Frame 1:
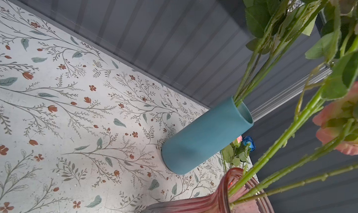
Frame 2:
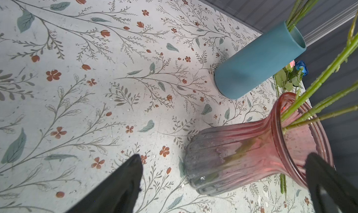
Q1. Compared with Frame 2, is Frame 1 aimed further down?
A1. no

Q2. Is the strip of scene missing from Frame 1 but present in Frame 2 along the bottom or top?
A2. bottom

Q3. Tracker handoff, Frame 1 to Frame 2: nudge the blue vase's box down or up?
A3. up

